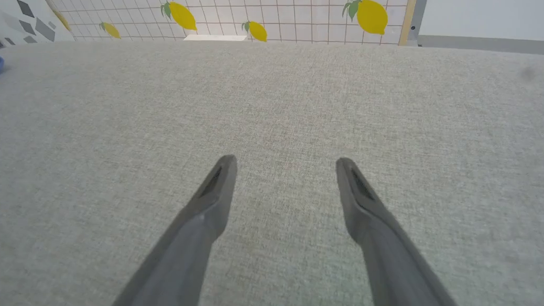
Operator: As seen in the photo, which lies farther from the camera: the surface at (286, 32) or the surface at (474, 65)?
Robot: the surface at (286, 32)
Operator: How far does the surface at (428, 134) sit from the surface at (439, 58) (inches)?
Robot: ~4.7 inches
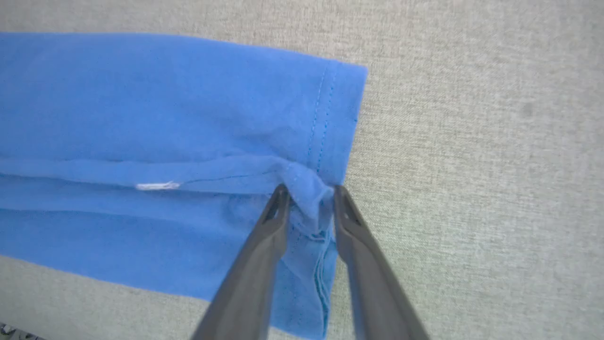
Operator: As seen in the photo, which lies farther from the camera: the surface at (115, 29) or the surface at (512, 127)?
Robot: the surface at (115, 29)
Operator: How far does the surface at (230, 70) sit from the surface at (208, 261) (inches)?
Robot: ~3.6 inches
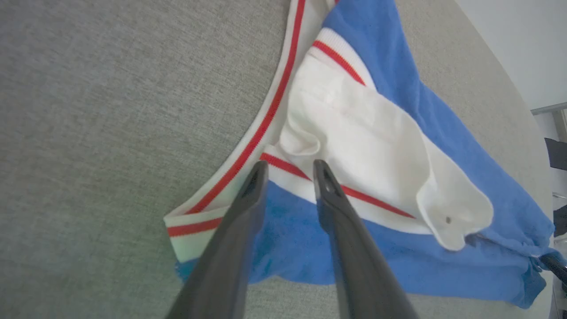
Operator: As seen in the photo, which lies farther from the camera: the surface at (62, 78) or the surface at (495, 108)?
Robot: the surface at (495, 108)
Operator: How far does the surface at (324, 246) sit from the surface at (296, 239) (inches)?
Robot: ~0.8 inches
